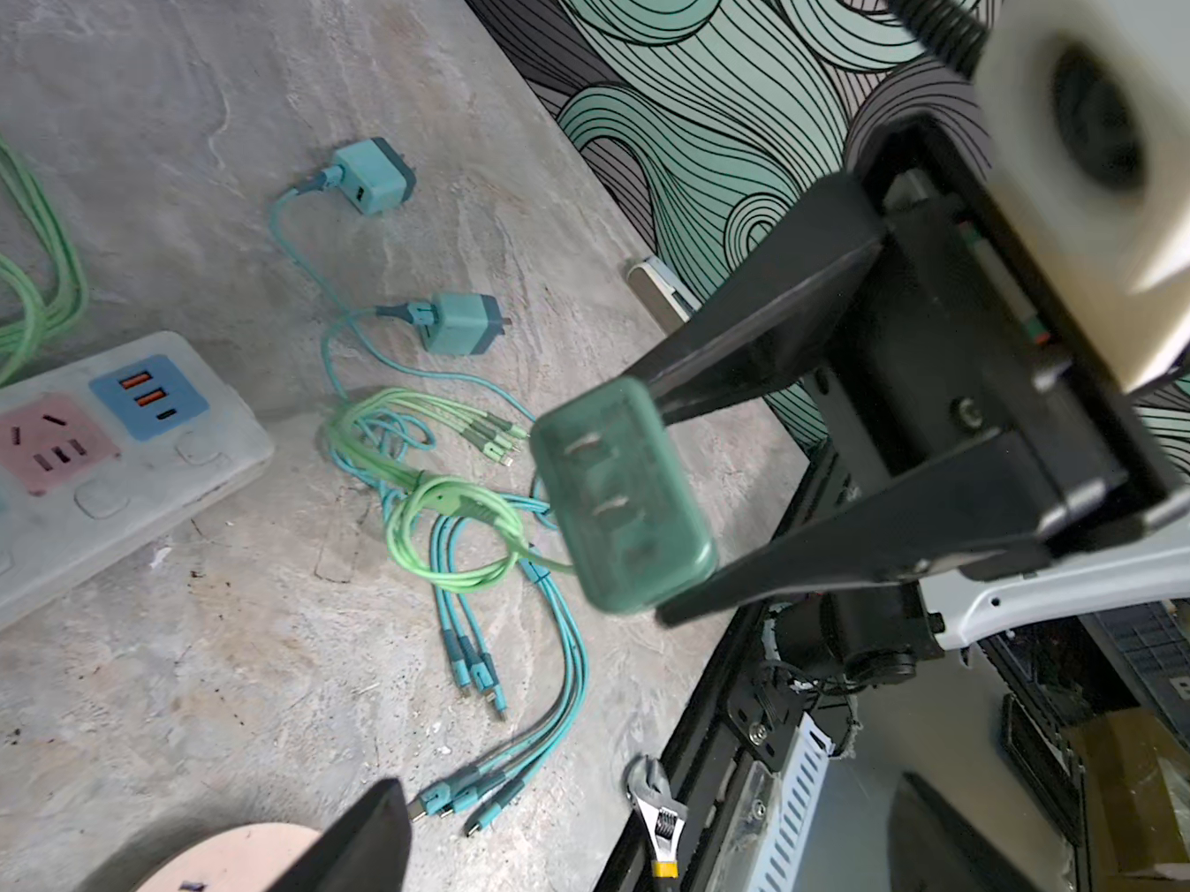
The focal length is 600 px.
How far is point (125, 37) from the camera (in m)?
0.385
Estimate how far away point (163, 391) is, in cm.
29.1
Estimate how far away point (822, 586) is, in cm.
12.3
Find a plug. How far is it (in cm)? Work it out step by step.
Location: (376, 182)
Edge pixels: (346, 197), (396, 152)
Size in the image = sqrt((396 - 346)**2 + (197 - 152)**2) = 67 px
True size ~ 4.9 cm
Distance = focal length * true size / size in the image = 600 * 4.9 / 67 = 43.9 cm
